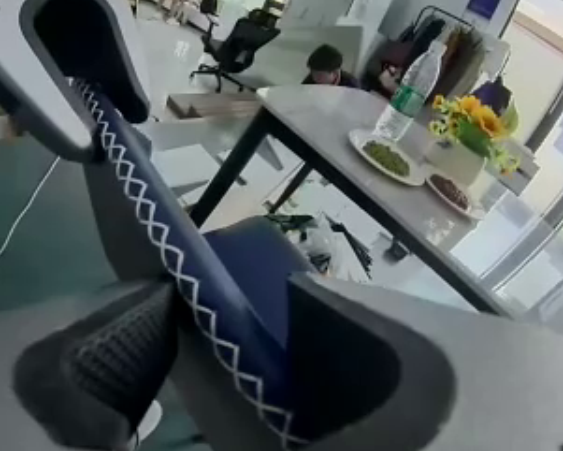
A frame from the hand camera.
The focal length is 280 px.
Q: the camera and the backrest at x=161, y=236 more than 0.2 m apart?
A: No.
Q: Looking at this photo, what's the depth of point x=352, y=232?
A: ~1.63 m.
Q: Point x=317, y=72 and point x=361, y=10: which one is nearer to the camera?
A: Point x=317, y=72.
